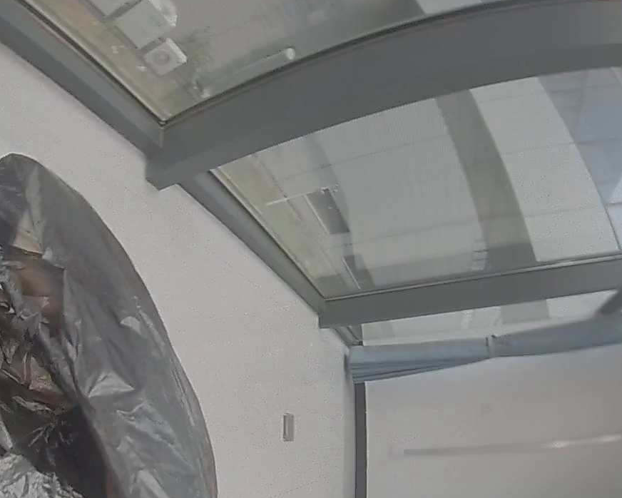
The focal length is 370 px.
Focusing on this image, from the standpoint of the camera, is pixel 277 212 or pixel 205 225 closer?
pixel 205 225

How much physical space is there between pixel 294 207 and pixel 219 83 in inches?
22.33

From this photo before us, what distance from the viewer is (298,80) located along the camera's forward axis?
84.1 cm

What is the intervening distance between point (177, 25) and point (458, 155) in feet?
2.853

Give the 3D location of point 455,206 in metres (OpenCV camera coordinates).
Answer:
(0.540, -0.167, 1.434)

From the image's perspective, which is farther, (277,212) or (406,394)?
(406,394)

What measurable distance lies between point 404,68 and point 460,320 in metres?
2.033

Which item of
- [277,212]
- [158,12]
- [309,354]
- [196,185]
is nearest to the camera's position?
[158,12]

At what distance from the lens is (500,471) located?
88.96 inches

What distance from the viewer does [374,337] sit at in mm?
2743

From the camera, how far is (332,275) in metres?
1.897

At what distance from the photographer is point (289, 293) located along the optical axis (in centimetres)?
175.9

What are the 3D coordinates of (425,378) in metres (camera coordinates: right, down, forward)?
(0.885, 0.913, 2.704)

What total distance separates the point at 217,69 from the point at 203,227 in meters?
0.474

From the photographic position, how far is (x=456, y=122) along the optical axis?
1.062 metres

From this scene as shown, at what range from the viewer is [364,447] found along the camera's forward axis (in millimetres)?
2594

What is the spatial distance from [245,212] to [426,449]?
220.6cm

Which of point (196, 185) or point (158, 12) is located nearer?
point (158, 12)

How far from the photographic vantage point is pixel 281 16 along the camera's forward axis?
2.489ft

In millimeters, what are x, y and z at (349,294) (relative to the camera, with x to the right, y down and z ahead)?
(223, 250, 2150)

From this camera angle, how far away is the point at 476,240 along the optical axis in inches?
65.40

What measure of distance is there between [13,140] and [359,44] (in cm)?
73.6

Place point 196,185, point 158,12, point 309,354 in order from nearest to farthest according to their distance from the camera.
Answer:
1. point 158,12
2. point 196,185
3. point 309,354
